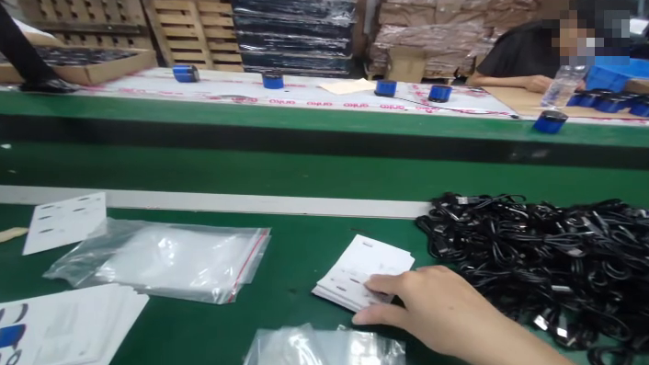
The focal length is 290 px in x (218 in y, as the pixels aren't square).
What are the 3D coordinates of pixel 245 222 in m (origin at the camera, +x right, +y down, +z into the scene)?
(-0.098, 0.066, 0.390)

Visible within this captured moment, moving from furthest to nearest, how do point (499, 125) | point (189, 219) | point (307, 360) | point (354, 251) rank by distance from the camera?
point (499, 125) > point (189, 219) > point (354, 251) > point (307, 360)

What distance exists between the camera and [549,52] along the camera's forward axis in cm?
87.7

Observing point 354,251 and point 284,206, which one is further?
point 284,206

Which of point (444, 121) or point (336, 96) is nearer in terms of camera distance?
point (444, 121)

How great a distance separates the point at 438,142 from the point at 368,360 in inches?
20.94

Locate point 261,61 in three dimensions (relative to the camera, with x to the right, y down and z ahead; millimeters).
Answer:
(-576, -1513, 2730)

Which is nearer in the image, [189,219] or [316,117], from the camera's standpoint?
[189,219]

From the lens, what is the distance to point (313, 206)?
41.0cm

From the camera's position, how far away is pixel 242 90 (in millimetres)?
824

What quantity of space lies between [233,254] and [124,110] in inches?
23.71

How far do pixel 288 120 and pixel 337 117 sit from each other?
0.378 feet

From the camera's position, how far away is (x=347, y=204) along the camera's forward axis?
41.1 centimetres

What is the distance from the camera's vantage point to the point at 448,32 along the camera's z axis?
2.723m

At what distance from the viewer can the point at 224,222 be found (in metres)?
0.392

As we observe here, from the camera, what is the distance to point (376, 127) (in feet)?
2.089

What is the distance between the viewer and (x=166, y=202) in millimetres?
433

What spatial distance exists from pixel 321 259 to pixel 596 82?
1.523 meters

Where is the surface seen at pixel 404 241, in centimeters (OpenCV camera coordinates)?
(10.1, 9.8, 35.7)

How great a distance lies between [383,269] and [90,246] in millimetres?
322

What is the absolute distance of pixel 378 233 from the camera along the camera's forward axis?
37.0 centimetres

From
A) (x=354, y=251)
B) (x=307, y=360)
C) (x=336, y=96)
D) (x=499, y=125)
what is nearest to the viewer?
(x=307, y=360)

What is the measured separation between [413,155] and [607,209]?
1.211 ft
